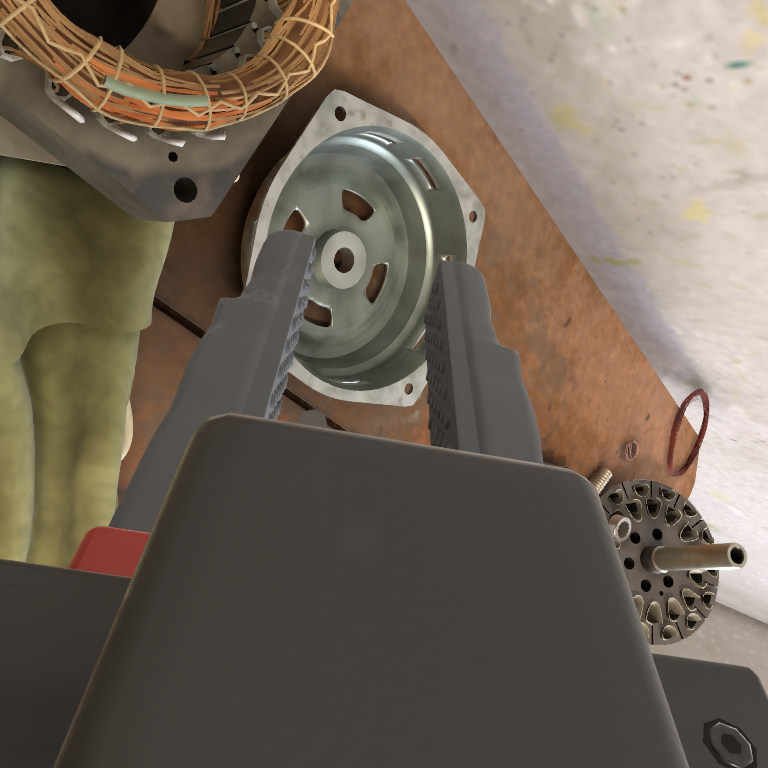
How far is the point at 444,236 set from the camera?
350mm

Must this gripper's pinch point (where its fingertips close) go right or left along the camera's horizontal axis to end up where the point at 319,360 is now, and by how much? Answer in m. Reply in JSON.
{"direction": "left", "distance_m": 0.029}

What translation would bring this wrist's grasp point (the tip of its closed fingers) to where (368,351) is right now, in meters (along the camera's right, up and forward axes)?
(-0.005, -0.009, 0.186)

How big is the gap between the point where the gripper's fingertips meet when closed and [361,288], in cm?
17.9

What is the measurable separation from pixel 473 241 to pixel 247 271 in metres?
0.129

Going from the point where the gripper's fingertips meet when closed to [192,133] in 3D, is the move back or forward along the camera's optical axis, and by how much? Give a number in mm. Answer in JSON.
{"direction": "forward", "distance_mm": 26}

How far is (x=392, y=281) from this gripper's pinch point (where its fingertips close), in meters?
0.196

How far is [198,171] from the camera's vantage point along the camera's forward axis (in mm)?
196

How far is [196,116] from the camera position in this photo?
0.563 ft

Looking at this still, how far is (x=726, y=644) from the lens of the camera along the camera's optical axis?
165.6 cm

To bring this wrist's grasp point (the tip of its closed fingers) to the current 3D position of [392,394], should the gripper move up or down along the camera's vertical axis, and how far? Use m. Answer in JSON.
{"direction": "down", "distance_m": 0.031}

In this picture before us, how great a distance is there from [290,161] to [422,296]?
0.380 feet

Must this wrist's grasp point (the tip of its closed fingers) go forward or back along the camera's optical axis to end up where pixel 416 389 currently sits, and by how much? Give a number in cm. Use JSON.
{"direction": "forward", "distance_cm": 17.3}

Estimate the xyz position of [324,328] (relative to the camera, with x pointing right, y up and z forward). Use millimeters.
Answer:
(-29, 27, 334)

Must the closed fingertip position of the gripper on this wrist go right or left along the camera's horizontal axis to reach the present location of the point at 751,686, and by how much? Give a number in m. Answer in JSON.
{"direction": "right", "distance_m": 0.038}

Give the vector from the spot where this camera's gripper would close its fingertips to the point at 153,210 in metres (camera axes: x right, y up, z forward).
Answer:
(-0.061, 0.023, 0.024)

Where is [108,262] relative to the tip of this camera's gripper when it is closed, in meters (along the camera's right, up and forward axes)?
(-0.091, 0.016, 0.067)

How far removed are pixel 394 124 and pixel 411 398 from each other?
0.418ft

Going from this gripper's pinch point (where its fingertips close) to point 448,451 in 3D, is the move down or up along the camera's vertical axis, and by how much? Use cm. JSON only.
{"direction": "down", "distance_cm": 3.1}

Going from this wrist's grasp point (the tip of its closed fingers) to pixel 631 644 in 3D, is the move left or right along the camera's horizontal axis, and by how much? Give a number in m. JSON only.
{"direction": "right", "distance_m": 0.017}
